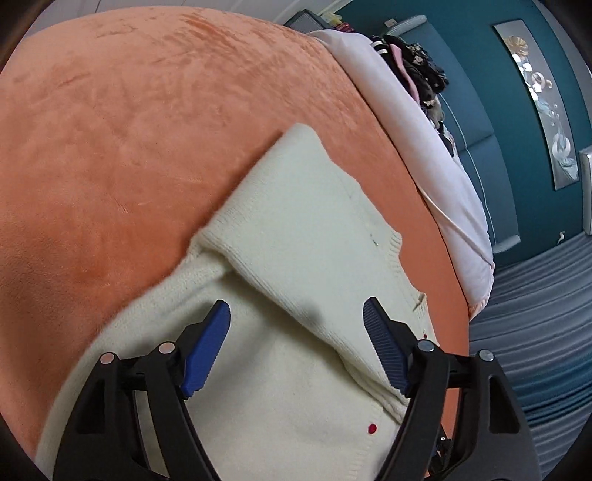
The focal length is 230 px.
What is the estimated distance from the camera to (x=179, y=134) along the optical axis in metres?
0.137

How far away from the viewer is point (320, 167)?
8.14 inches

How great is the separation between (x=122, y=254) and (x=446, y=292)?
0.848 m

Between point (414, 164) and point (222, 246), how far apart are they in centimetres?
74.4

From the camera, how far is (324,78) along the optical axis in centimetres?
40.2

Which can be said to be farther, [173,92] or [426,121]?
[426,121]

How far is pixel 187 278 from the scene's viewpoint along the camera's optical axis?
10.5 centimetres

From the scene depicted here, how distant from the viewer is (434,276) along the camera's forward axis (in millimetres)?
549

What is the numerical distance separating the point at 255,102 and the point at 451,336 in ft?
2.834

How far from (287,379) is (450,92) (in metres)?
1.717

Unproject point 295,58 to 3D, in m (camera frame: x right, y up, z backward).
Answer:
(-0.003, 0.344, -0.332)

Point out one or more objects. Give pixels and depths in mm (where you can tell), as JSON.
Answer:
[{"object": "teal wall", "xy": [518, 122]}, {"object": "folded sleeve", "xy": [306, 236], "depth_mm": 164}, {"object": "orange blanket", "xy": [129, 122], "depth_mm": 108}]

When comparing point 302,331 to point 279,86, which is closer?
point 302,331

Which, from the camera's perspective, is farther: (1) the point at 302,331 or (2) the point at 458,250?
(2) the point at 458,250

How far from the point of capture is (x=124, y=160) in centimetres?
10.4

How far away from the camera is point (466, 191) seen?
2.503 feet

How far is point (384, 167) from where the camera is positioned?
1.530 ft

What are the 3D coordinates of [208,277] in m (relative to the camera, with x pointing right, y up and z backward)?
(-0.048, -0.021, -0.114)
